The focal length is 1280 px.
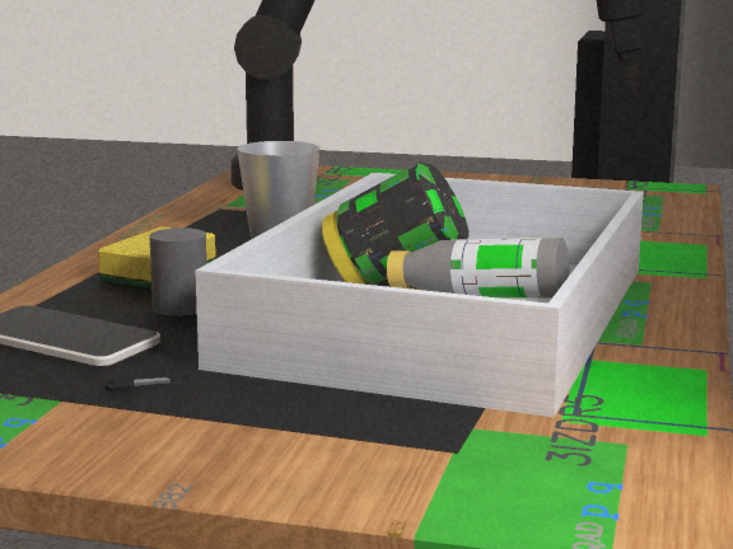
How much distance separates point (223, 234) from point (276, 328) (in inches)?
17.24

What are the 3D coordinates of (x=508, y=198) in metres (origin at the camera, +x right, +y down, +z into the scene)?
(0.133, -0.071, 1.206)

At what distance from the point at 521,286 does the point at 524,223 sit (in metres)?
0.23

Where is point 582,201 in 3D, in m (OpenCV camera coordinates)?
(0.198, -0.067, 1.183)

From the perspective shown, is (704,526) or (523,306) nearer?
(704,526)

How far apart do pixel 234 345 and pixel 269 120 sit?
0.64 m

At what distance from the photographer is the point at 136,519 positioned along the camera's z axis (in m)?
0.73

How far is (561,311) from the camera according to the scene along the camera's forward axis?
83.8 centimetres

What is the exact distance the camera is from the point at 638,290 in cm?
113.2

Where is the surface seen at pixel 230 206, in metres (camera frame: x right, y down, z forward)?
(-0.153, -0.077, 1.450)

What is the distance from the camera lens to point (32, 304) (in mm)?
1085

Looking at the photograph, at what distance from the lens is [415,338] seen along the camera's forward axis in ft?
2.84

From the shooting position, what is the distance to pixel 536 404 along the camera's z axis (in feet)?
2.78

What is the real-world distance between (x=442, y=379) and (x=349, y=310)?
0.08 m

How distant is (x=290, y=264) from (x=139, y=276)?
157 millimetres

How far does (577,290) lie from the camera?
2.904 feet

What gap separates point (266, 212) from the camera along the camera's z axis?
1.24 meters

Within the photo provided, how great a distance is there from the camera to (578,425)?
83.5 centimetres

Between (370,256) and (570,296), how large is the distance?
240 mm
